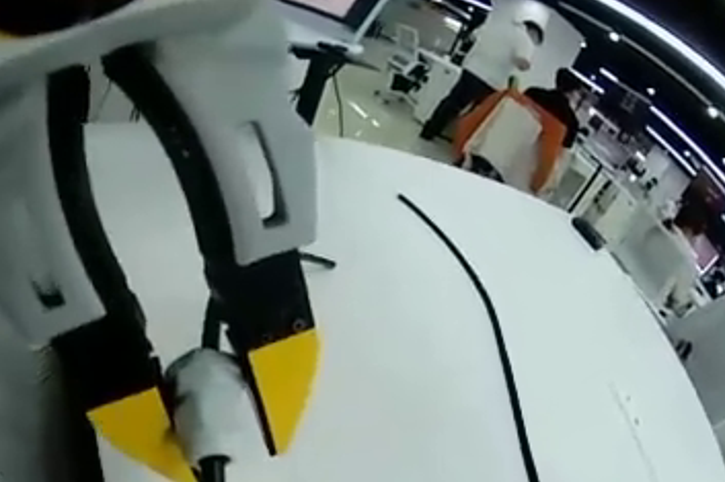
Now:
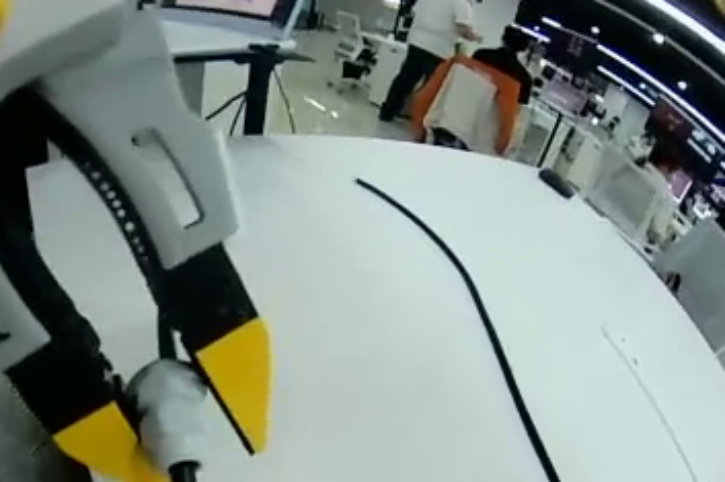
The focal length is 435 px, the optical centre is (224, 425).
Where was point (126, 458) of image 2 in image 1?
[155, 442]
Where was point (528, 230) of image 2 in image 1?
[555, 276]
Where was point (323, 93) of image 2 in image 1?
[368, 100]
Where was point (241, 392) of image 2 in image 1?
[280, 396]
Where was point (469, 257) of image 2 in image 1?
[496, 292]
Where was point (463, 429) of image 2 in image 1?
[468, 461]
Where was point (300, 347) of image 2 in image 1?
[325, 352]
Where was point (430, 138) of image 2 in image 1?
[467, 164]
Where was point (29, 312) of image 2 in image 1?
[89, 281]
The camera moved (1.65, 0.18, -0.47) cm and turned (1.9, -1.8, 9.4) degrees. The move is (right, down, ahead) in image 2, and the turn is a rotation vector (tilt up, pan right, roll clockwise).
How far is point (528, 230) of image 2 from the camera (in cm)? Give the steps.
Match in image 1: (555, 276)
Lens distortion: too large to triangulate
Depth by eye ≈ 47.6 cm
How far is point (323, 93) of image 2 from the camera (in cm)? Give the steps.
Match in image 1: (368, 100)
Lens distortion: too large to triangulate
Depth by eye ≈ 366.6 cm
